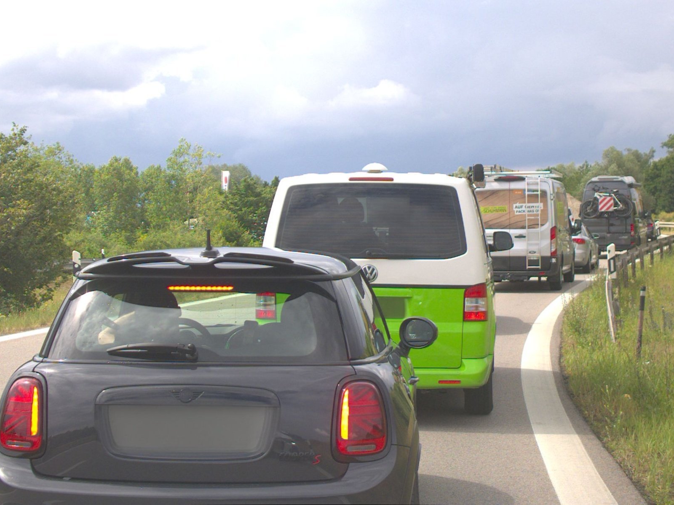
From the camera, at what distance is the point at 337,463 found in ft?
17.3

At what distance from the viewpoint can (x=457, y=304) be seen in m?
10.7

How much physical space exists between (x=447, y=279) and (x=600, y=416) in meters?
1.99

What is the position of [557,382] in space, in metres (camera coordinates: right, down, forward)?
(2.15, 1.26, 14.17)

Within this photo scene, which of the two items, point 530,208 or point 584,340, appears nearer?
point 584,340

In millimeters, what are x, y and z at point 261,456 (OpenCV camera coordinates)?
(-276, 742, 5271)

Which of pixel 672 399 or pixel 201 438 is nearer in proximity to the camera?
pixel 201 438

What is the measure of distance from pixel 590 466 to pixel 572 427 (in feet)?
6.03

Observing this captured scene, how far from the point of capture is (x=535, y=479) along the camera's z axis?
8794 mm

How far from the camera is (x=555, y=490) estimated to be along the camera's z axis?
840 centimetres

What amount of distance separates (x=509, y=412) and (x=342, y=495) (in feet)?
22.5

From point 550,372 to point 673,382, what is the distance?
7.04 ft

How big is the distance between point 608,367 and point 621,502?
20.9ft

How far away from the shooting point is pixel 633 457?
9.66 metres

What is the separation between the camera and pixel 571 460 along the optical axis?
31.2ft

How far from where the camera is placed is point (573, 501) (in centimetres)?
813

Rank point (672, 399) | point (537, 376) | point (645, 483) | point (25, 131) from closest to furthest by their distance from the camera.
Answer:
point (645, 483), point (672, 399), point (537, 376), point (25, 131)

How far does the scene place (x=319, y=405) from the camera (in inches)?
208

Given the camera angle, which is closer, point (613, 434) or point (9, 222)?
point (613, 434)

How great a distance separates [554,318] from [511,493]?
14805mm

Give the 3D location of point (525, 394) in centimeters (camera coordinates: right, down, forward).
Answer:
(171, 128, 1313)

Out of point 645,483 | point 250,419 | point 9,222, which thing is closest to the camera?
point 250,419

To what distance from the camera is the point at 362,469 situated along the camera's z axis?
17.4 feet
